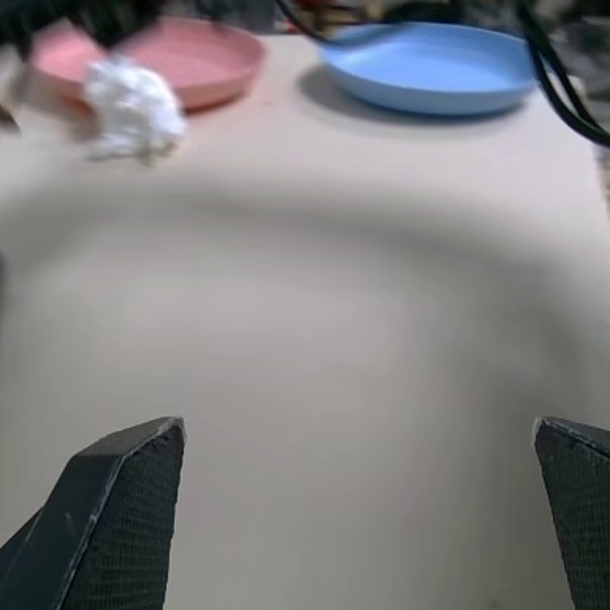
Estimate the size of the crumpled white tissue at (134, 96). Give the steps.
True span ≈ 6.6 cm
Opposite edges: (132, 60), (138, 159)
Span in pixels = √((138 - 132)² + (159 - 60)²) = 99 px
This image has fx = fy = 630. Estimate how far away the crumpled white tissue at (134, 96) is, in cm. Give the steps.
Distance = focal length · true span / span in pixels = 630 · 6.6 / 99 = 42.0 cm
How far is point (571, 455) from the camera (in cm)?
9.0
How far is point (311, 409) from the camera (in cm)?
23.8
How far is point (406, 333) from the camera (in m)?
0.28
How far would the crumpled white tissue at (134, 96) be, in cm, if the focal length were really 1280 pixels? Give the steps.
Distance = focal length · true span / span in pixels = 1280 · 6.6 / 99 = 85.3 cm
